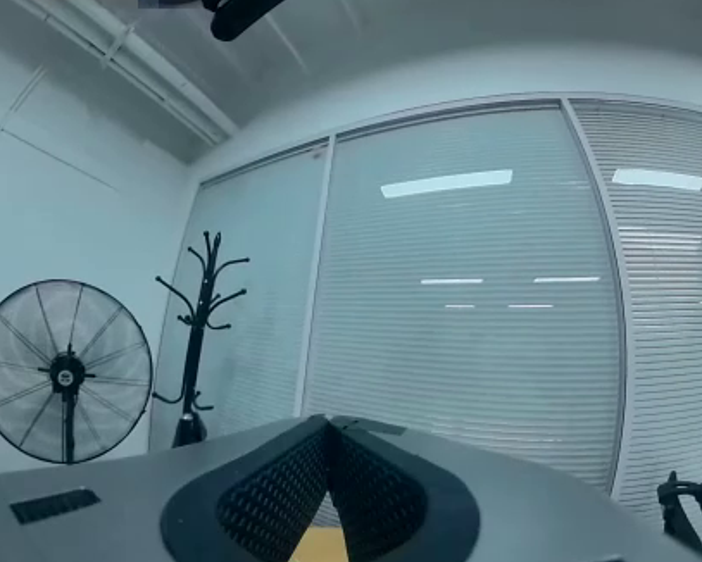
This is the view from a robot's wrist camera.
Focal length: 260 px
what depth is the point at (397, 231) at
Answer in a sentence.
The distance from the camera to the point at (397, 231) comes out to 0.95m.

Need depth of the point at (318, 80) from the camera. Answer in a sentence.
The point at (318, 80) lies at roughly 1.41m from the camera.

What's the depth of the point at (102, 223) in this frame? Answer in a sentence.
The distance from the camera to the point at (102, 223) is 1.12m.

